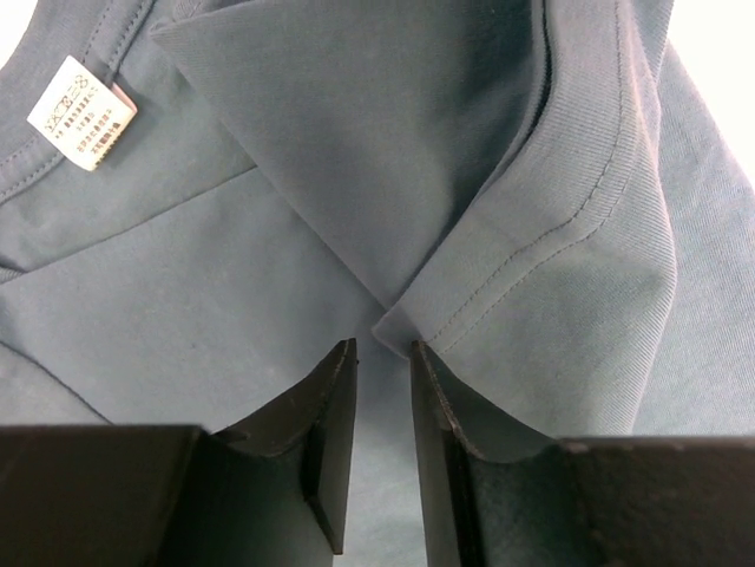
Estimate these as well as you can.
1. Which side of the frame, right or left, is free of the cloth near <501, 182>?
left
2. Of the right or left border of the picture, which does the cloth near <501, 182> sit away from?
left
